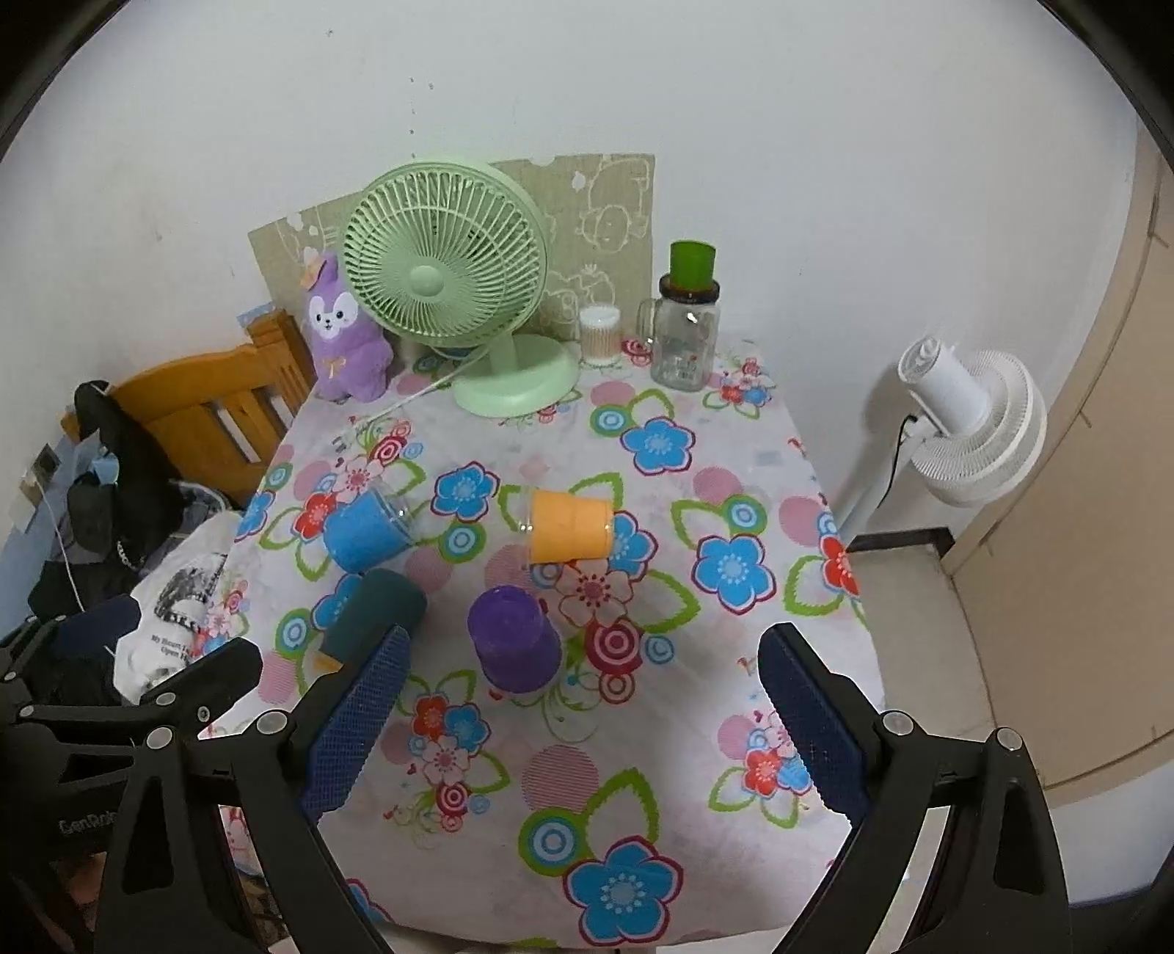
(1) Is the orange cup located at [570, 527] less than 20 centimeters wide from edge to edge?
Solution: Yes
(2) Where the blue cup located at [365, 530] is the reference, is the orange cup located at [570, 527] right or left of it in the photo?
Solution: Right
(3) As the camera sees it, how much left or right, up or down, and forward or back does the purple cup located at [514, 641] need to travel to get to the orange cup located at [570, 527]? No need to be exact.
Solution: Right 4 centimeters, then up 7 centimeters, then forward 8 centimeters
